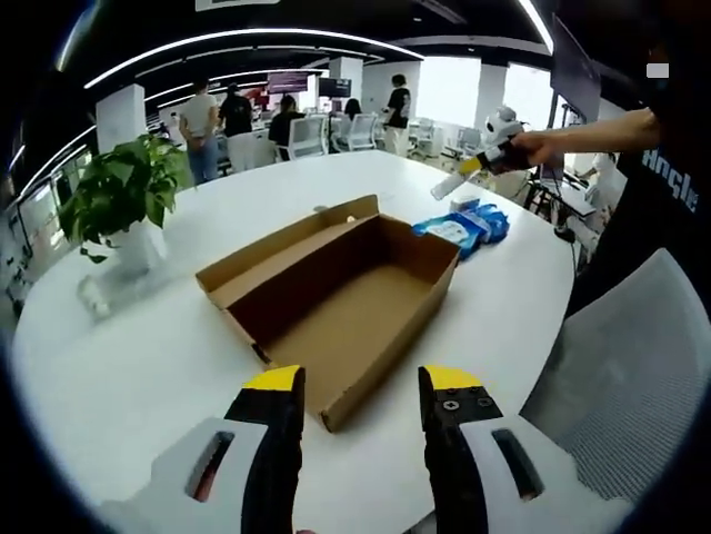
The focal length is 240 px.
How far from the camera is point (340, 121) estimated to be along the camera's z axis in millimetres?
2988

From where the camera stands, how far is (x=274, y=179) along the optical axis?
79.8 cm

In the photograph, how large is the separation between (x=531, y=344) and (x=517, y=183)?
224.0cm

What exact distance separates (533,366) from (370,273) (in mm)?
318

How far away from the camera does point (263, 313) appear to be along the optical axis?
267mm

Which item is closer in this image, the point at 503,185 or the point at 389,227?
the point at 389,227

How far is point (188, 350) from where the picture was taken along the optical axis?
255 millimetres

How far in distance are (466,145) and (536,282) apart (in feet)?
14.18

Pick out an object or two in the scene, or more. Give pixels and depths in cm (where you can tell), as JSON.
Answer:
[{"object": "potted plant", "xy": [118, 194]}, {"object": "open brown cardboard shoe box", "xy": [343, 300], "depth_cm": 35.5}, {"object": "grey chair", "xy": [633, 367]}]

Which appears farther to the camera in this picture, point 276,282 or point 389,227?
point 389,227

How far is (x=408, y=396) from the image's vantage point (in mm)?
243

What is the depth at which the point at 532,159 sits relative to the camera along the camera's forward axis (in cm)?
35.5

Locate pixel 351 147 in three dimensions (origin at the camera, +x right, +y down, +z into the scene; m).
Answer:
(-0.174, -1.638, 2.982)

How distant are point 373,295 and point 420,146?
15.793 feet

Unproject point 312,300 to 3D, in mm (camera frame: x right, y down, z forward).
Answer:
(-76, 53, 342)

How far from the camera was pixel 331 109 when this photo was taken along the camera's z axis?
3.33 m

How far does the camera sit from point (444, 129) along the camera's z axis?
4.25 m

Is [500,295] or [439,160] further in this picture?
[439,160]
